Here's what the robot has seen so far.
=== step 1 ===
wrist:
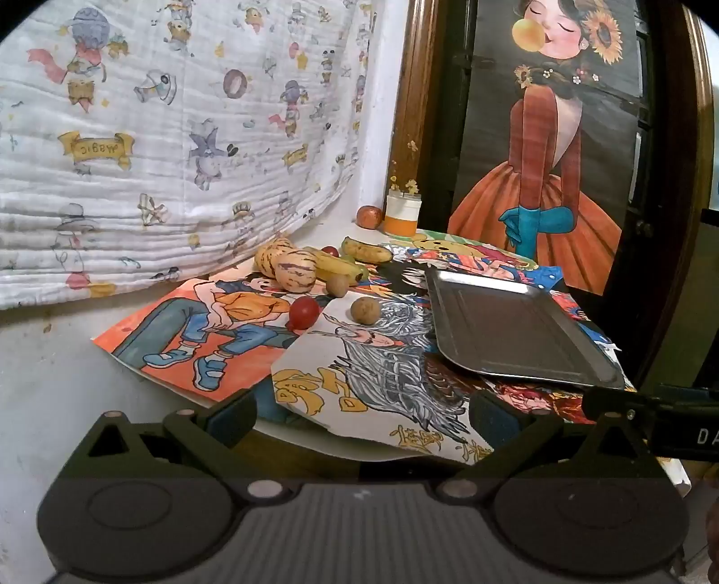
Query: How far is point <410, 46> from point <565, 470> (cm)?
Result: They're about 94.6 centimetres apart.
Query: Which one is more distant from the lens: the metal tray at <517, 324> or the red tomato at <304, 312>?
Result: It's the metal tray.
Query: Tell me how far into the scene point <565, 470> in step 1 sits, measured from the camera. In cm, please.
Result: Maybe 5.7 centimetres.
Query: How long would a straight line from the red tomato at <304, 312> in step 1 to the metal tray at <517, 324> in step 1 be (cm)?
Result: Roughly 26.1 centimetres.
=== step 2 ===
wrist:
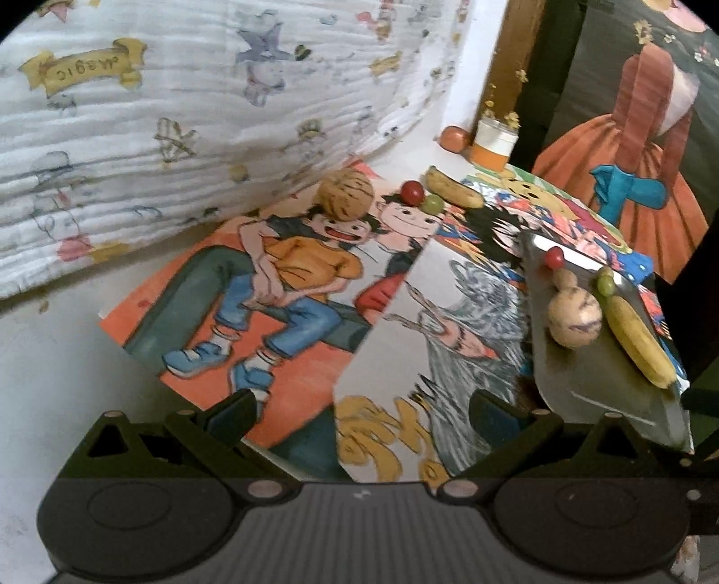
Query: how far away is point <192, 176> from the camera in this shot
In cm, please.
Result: The depth is 18.9 centimetres.
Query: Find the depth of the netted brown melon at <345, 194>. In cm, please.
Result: Estimated at 29.2 centimetres.
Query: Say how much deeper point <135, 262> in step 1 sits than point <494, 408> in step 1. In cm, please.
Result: Depth difference is 13.4 centimetres.
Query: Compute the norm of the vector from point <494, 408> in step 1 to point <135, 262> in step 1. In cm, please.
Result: Around 29.5 centimetres.
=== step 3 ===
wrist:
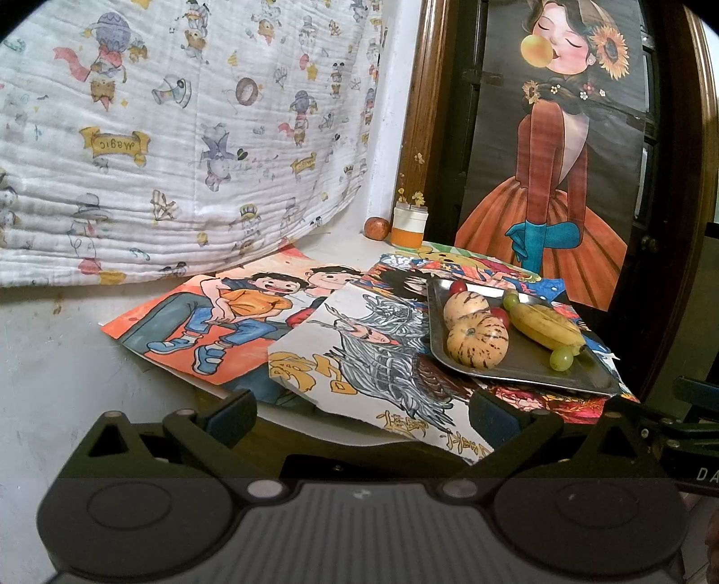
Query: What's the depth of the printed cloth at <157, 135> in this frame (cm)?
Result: Somewhere near 22.7 centimetres.
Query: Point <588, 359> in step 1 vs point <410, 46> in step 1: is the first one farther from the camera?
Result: nope
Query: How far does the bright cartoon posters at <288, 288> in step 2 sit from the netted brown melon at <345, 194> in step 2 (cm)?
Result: 11.3 centimetres
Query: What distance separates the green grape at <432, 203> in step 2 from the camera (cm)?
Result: The camera is 37.0 centimetres from the green grape at <432, 203> in step 2.
